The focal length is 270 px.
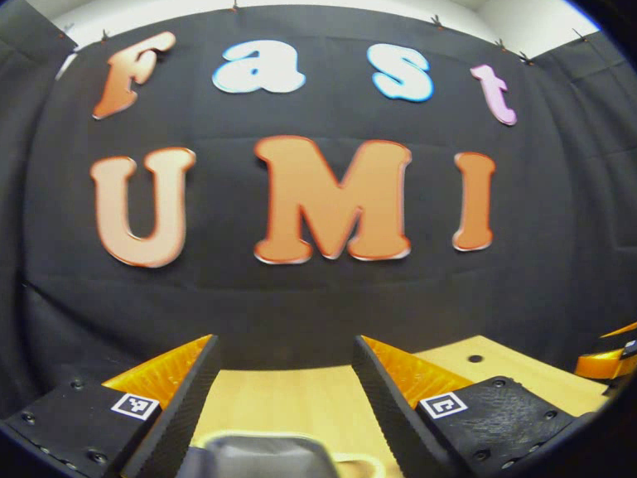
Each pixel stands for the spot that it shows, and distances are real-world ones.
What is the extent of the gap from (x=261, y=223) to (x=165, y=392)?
44.5cm

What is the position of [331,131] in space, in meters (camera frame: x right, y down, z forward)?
(0.030, -0.235, 0.475)

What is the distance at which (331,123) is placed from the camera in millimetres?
472

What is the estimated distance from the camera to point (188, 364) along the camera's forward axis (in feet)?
0.314

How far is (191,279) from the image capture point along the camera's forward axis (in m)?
0.533

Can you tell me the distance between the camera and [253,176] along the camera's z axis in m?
0.487

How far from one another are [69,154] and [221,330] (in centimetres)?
65.2

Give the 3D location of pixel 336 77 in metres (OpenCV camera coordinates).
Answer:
(0.049, -0.373, 0.451)

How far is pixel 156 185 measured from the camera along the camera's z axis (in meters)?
0.473

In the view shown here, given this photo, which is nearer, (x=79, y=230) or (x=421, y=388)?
(x=421, y=388)

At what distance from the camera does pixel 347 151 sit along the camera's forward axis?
19.11 inches

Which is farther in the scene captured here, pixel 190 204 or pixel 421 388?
pixel 190 204

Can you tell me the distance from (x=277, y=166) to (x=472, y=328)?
76.2cm

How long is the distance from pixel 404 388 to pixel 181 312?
59.7cm

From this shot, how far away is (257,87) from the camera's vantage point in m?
0.457

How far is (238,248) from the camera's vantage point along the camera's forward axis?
0.517m

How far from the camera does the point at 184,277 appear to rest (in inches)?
20.90

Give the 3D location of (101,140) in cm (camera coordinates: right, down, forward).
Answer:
(-50.6, -26.3, 42.8)

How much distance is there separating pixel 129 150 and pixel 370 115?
0.530m

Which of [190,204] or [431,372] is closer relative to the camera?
[431,372]

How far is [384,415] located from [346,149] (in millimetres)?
489
